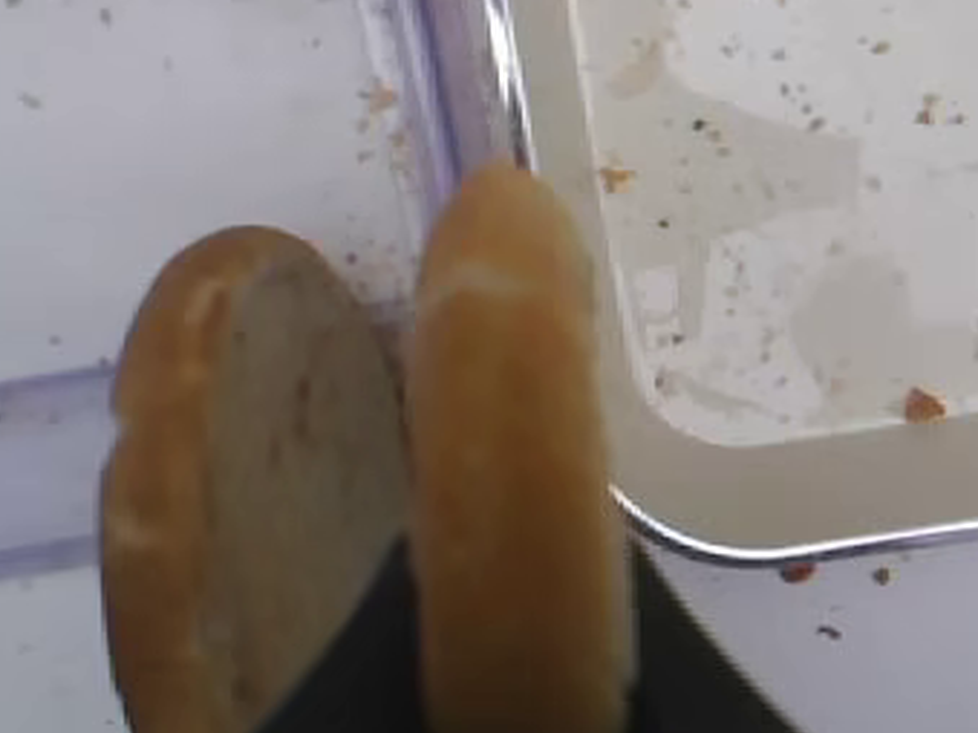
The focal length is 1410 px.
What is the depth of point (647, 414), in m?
0.234
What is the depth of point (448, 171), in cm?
22.8
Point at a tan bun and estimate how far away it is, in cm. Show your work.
Position in the image: (517, 529)
Opposite edges: (412, 504), (608, 489)
Span in the image = sqrt((608 - 412)^2 + (504 - 489)^2) = 197 px
True span: about 1.2 cm
Depth = focal length * true span / span in the image = 1410 * 1.2 / 197 = 8.6 cm
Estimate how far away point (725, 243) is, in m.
0.227
